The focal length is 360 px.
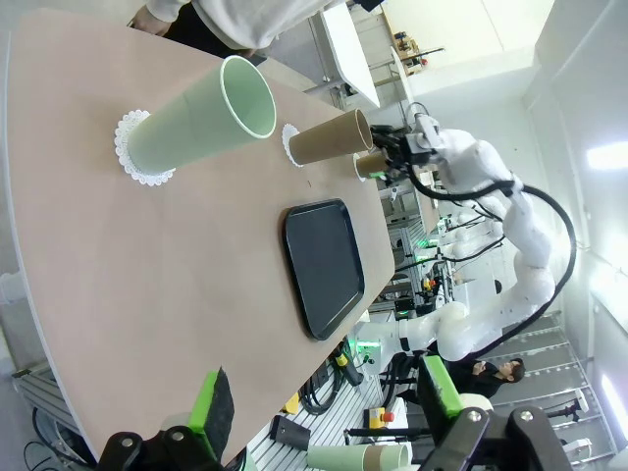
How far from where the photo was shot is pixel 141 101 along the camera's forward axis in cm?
38.5

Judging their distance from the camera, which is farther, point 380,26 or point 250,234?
point 380,26

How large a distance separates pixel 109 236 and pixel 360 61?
159.6cm

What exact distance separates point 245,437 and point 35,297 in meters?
0.335

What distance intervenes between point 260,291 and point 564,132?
4324 mm

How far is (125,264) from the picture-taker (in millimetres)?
336

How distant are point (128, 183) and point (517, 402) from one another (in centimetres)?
451.2

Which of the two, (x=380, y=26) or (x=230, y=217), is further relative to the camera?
(x=380, y=26)

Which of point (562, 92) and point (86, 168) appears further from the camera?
point (562, 92)

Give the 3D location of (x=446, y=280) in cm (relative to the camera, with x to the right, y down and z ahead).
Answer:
(127.4, 39.7, 323.8)

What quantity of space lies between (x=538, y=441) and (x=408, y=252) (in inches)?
109.03

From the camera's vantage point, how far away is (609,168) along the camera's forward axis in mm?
2433

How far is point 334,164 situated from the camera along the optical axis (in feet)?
3.058

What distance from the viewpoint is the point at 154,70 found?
0.410 m

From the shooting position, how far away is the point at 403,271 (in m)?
2.759

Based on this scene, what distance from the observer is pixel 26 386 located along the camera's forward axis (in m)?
0.656

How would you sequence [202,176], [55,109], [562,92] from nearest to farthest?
[55,109] → [202,176] → [562,92]

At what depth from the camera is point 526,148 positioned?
454.5 cm

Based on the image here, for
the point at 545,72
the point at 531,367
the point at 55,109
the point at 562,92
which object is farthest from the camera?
the point at 531,367

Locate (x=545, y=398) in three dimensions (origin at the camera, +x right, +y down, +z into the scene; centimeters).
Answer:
(270.3, 187.5, 323.4)

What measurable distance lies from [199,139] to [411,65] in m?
4.719

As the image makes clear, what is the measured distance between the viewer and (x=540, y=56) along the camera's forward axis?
3.253 metres

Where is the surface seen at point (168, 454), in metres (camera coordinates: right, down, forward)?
(-0.044, 0.064, 0.086)
